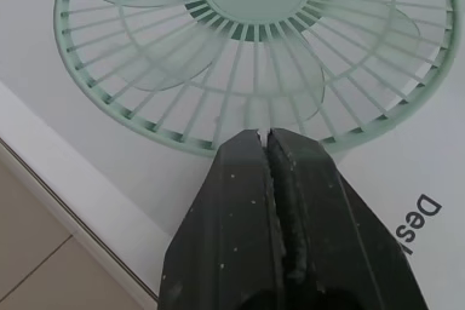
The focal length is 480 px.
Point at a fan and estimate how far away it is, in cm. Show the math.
Position in the image: (234, 6)
Endpoints: (56, 23), (453, 8)
Size in the image = sqrt((453 - 56)**2 + (23 - 8)**2) = 397 px
Physical size ~ 10.8 cm
Depth = focal length * physical size / size in the image = 480 * 10.8 / 397 = 13.1 cm
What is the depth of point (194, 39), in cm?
12.6
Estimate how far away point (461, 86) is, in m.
0.11
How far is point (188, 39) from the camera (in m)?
0.13
